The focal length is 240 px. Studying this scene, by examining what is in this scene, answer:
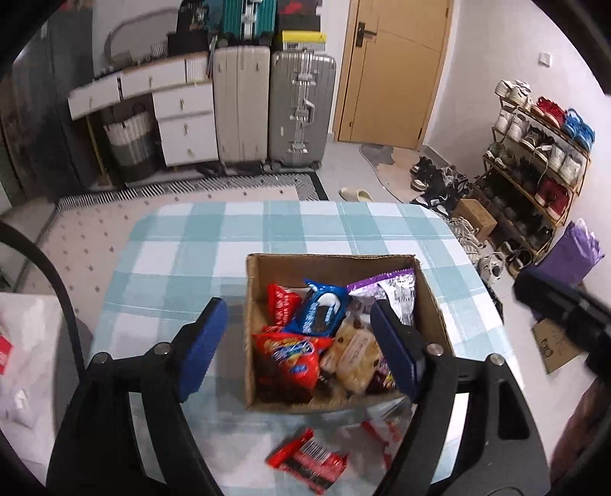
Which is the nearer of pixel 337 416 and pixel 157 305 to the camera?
pixel 337 416

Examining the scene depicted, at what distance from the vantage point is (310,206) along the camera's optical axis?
0.559 m

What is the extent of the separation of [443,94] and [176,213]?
2.741m

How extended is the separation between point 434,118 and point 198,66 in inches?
92.86

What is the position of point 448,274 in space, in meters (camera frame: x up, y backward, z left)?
(-0.076, -0.444, -0.333)

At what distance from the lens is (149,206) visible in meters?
1.297

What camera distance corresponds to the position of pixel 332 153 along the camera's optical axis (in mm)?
2008

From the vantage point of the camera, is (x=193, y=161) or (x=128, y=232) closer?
(x=128, y=232)

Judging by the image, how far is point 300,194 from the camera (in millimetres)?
1506

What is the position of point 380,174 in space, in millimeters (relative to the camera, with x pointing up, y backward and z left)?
(543, -1832, -679)

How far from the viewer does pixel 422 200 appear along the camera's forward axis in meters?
1.615

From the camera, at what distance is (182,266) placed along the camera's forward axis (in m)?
0.399

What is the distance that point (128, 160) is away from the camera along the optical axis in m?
1.309

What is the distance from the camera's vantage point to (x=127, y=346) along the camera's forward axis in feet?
0.893

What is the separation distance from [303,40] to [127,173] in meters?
1.560

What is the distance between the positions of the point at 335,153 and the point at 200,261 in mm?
1872

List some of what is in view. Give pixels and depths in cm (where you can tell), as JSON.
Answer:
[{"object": "blue cookie pack", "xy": [319, 315], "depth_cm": 28.1}, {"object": "open cardboard box", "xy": [328, 260], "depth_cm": 29.5}, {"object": "red bar", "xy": [306, 460]}, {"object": "purple pack", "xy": [393, 286], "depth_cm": 28.2}, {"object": "beige cake pack", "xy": [357, 353], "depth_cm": 24.6}, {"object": "red pack", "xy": [292, 357], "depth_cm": 21.6}]

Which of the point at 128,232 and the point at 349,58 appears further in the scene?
the point at 349,58
